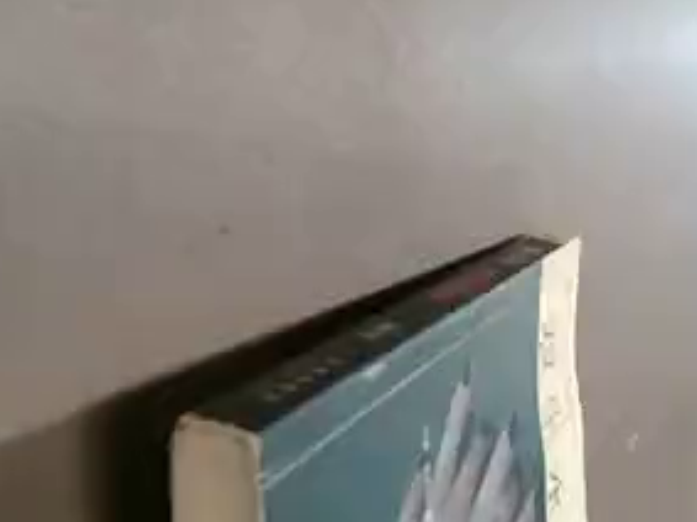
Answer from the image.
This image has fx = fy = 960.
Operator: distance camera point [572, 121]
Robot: 35.5 cm
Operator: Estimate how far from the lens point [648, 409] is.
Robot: 48.0 cm
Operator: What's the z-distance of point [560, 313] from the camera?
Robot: 29.0 cm
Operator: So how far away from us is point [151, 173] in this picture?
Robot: 15.6 cm
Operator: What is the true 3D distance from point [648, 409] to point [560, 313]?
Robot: 21.8 cm
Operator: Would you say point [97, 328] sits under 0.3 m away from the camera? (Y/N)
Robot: Y
